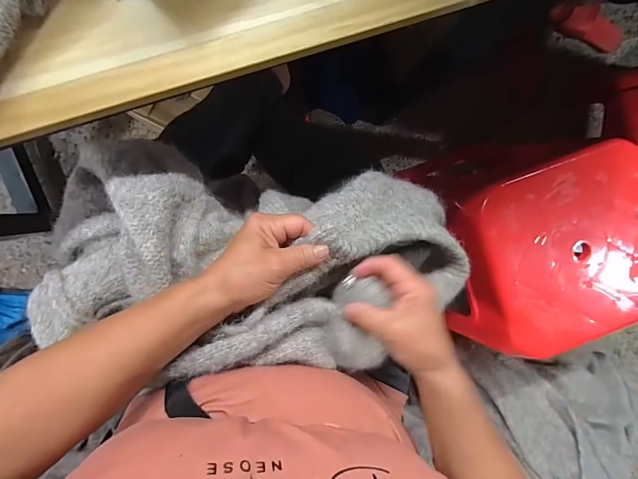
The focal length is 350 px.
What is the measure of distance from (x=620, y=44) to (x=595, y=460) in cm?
108.1

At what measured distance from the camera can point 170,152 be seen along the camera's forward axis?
37.9cm

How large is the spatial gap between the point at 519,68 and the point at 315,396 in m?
1.142

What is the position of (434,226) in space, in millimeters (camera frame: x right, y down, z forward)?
(125, -14, 384)

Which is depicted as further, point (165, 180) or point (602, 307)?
point (602, 307)

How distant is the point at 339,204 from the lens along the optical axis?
364mm

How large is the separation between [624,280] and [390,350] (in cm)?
50.9

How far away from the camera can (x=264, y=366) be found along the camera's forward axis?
1.008ft

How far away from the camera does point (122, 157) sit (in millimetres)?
343

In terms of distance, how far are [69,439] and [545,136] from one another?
1.298m

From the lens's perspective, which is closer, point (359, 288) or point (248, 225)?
point (248, 225)

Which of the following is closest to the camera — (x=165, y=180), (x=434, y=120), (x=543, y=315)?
(x=165, y=180)

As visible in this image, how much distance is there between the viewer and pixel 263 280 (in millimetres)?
275

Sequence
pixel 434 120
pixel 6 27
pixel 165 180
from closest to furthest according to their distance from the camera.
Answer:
pixel 6 27, pixel 165 180, pixel 434 120

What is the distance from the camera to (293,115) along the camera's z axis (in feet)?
3.531

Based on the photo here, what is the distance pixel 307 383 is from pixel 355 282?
9.9 cm

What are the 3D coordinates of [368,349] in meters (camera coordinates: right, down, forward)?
(0.045, 0.100, 0.322)

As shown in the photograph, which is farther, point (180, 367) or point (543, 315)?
point (543, 315)

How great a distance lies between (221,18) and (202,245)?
0.644ft

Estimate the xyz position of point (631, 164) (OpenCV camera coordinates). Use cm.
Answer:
(48.9, -11.8, 55.1)

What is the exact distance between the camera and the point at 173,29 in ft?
0.905

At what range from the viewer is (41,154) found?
2.959 feet

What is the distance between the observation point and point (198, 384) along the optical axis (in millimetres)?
294
